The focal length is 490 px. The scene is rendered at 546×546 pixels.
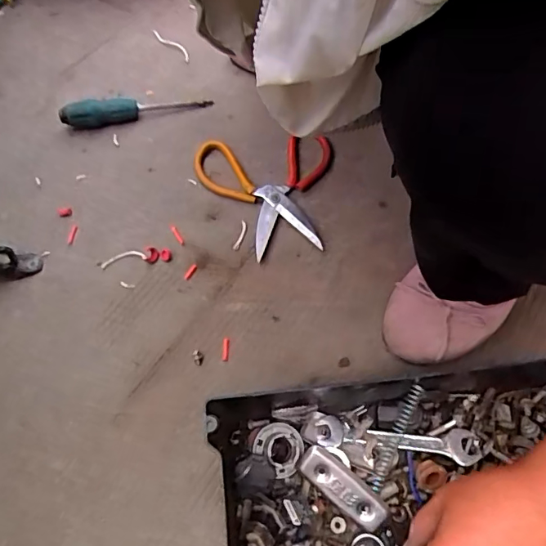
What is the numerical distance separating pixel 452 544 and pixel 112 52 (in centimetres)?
74.5

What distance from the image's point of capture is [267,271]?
0.538 metres

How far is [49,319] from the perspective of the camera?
0.520 metres

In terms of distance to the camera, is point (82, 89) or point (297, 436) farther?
point (82, 89)

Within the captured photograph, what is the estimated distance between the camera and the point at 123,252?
55.3 centimetres

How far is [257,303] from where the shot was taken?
0.522 metres

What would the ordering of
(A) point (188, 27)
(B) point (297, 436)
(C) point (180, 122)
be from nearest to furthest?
(B) point (297, 436) < (C) point (180, 122) < (A) point (188, 27)

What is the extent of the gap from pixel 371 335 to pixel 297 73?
0.333 metres

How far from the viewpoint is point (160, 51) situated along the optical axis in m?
0.721

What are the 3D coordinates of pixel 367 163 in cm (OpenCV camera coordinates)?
(11.7, -13.6, 60.7)

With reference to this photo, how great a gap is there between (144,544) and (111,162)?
1.407ft

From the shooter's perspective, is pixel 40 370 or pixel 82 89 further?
pixel 82 89

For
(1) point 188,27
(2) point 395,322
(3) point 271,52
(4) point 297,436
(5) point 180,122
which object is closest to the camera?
(3) point 271,52

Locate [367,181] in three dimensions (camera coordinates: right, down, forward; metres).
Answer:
(0.115, -0.111, 0.596)

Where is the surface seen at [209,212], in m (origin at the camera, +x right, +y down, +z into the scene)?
(-0.075, -0.072, 0.578)

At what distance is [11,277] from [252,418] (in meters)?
0.302

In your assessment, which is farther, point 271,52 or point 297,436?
point 297,436

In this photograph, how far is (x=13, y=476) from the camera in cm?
43.7

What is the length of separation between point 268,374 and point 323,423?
0.240ft

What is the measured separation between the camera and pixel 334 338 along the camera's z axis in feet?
1.644

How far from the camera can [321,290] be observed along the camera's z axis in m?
0.528

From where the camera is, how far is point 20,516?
42.3 centimetres

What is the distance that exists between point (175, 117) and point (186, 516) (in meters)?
0.477
